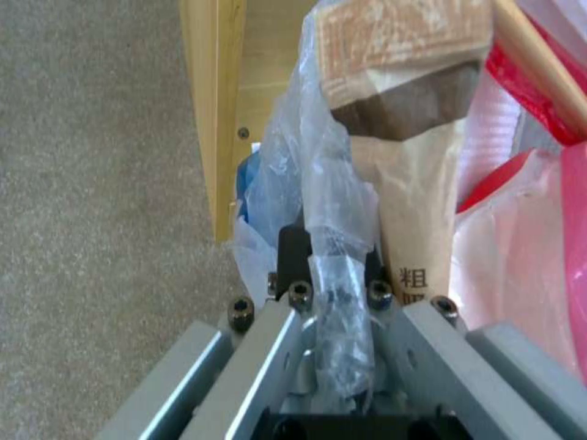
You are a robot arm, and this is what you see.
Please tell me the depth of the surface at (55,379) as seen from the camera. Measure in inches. Roughly 14.2 in
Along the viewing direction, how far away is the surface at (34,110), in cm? Roughly 43.7 cm
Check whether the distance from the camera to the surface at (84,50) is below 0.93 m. Yes
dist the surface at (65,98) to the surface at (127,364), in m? Roughly 0.323 m
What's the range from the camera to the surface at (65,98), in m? Roughly 0.457 m
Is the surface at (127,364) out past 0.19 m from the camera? Yes
